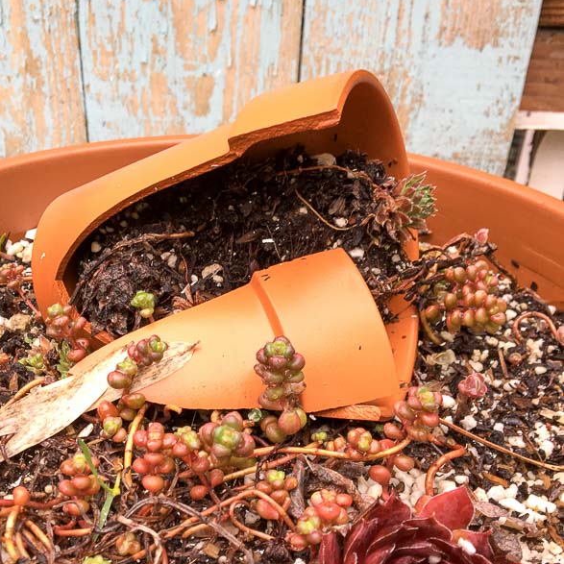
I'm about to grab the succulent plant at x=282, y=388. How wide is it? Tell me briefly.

It measures about 0.012 meters.

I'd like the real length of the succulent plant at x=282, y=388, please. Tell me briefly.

Looks like 0.028 meters.

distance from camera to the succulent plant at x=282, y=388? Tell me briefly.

0.279 meters or so.

